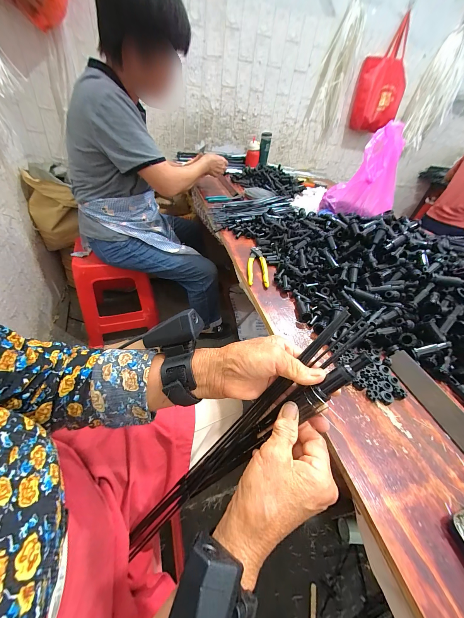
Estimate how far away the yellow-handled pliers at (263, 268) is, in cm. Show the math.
Opposite edges: (253, 247), (267, 289)
Real span across the line of sight ≈ 11.4 cm
Apparent span = √((267 − 253)² + (289 − 247)²) = 44 px
Focal length ≈ 230 px
Depth = focal length × real span / apparent span = 230 × 11.4 / 44 = 59.6 cm
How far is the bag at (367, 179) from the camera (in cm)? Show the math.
Opposite edges: (403, 124), (330, 212)
Real span across the line of sight ≈ 37.3 cm
Apparent span = √((403 − 330)² + (212 − 124)²) = 114 px
Depth = focal length × real span / apparent span = 230 × 37.3 / 114 = 75.3 cm
